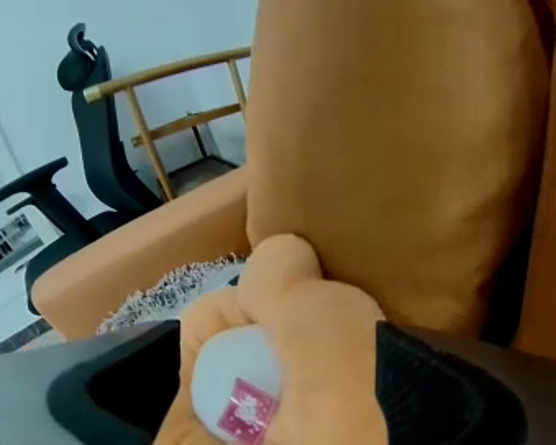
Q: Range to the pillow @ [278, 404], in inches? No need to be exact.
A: Depth: 7 in.
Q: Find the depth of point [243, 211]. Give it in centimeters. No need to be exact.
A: Estimated at 43 cm.
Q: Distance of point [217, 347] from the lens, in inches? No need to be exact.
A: Around 10 in.
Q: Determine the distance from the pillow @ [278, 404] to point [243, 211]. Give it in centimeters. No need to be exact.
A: Somewhere around 30 cm.
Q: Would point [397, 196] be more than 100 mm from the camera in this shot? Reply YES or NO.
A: YES
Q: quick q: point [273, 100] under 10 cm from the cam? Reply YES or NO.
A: NO
